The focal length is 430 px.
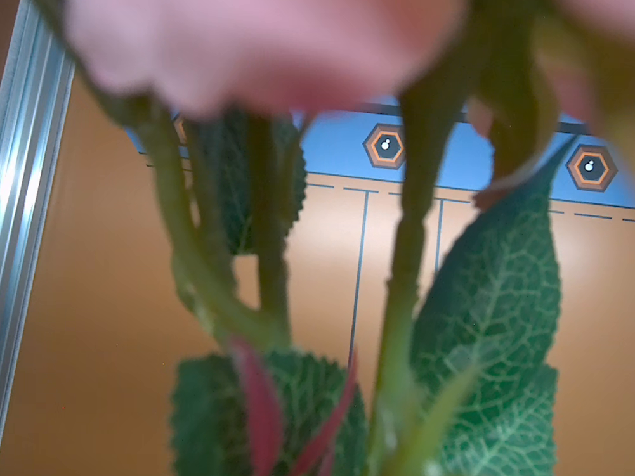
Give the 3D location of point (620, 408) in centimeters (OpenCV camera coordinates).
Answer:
(27.6, 14.6, 37.4)

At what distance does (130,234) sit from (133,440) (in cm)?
18.4

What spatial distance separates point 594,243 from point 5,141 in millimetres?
569

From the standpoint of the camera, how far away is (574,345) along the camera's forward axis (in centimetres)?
38.6

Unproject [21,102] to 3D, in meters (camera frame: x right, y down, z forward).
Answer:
(-0.287, -0.122, 0.428)

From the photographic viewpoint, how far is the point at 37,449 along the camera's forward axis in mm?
399

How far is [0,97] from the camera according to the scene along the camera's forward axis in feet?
1.38

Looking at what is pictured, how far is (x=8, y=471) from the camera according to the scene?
39.7 centimetres

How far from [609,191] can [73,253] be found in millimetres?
530

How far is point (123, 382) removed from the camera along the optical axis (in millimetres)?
405

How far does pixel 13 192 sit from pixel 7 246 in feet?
0.16

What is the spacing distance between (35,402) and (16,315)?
80mm

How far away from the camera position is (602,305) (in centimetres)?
39.1

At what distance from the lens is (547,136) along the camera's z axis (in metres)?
0.07

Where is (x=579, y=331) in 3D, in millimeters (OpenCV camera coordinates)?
(245, 83, 388)

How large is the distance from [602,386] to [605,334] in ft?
0.15

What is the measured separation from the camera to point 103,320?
0.42 m

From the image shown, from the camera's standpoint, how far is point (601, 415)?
37.4 centimetres
